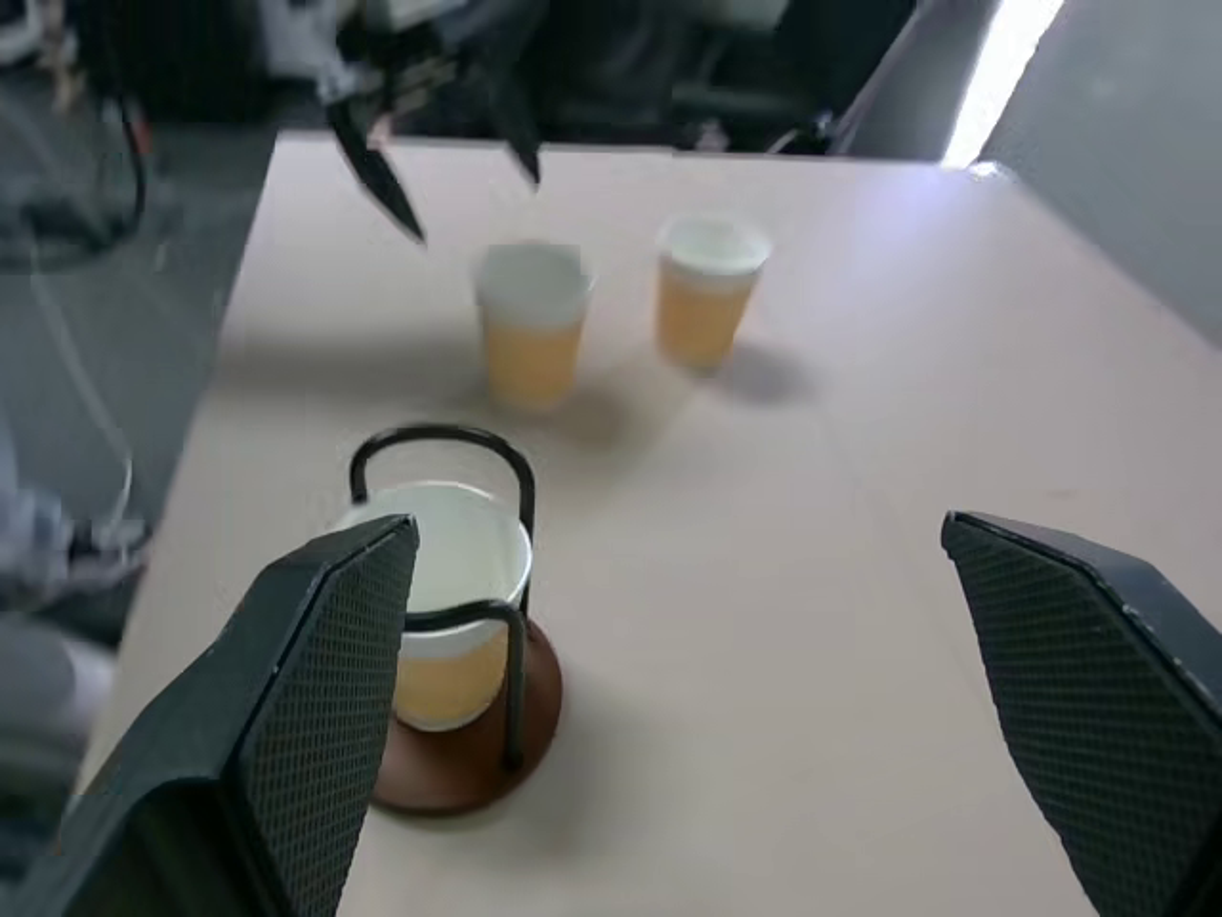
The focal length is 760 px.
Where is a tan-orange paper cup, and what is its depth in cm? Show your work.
Location: (711, 262)
Opposite edges: (669, 357), (726, 217)
Span in pixels = √((726 - 669)² + (357 - 217)²) = 151 px
Physical span ≈ 9.9 cm
Distance from the camera = focal length · physical span / span in pixels = 760 · 9.9 / 151 = 49.8 cm
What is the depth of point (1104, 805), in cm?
7.1
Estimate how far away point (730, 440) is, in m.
0.463
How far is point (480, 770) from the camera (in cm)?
29.9
